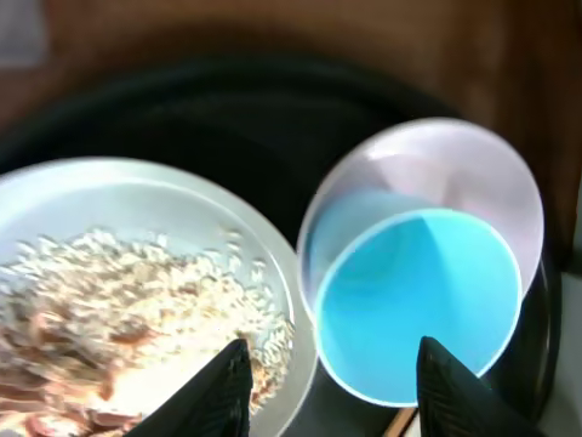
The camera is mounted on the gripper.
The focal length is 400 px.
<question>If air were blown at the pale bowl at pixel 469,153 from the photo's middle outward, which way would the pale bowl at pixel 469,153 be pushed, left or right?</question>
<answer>right</answer>
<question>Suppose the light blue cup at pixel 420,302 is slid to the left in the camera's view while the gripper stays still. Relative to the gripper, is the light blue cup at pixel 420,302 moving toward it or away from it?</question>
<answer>toward it</answer>
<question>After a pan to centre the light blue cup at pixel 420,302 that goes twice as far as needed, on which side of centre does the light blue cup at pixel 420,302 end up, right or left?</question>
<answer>left</answer>
